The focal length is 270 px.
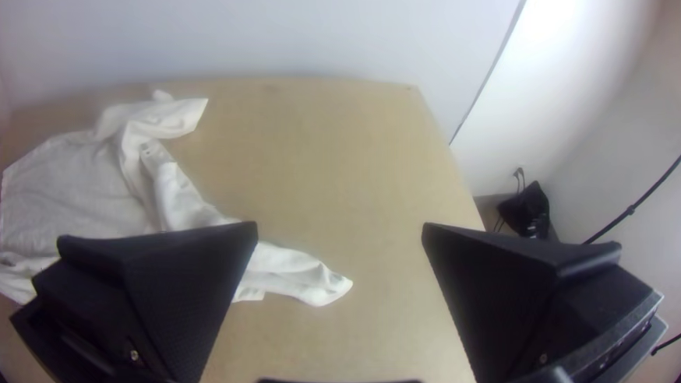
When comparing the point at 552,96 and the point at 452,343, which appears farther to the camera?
the point at 552,96

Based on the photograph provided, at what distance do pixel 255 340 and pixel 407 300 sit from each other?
177mm

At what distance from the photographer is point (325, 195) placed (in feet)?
1.167

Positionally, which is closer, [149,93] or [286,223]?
[286,223]

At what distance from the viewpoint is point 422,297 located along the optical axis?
0.294m

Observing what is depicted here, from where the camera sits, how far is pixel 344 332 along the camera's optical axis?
263 millimetres

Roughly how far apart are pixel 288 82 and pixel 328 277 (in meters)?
0.370

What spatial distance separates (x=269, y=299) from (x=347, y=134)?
275 millimetres

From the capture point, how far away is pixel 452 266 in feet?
0.276

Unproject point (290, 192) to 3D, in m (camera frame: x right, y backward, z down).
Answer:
(-0.066, -0.350, 0.002)

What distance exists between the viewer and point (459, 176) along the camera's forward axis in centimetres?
40.9

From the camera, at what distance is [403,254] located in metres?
0.323

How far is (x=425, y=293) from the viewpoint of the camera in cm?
29.7

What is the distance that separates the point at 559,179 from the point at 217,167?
174.0 centimetres

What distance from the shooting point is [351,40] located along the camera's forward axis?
0.549m

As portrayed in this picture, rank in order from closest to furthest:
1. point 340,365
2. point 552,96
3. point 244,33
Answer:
point 340,365, point 244,33, point 552,96

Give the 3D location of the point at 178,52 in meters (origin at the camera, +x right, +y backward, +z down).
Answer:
(-0.391, -0.487, -0.319)

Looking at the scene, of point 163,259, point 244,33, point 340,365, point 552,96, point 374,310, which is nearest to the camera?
point 163,259

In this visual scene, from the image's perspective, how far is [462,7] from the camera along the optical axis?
1.579 ft

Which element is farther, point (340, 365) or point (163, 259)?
point (340, 365)

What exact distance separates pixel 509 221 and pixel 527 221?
119 millimetres

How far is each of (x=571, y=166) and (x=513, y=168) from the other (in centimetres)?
46.9

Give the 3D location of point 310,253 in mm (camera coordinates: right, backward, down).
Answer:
(-35, -309, 73)
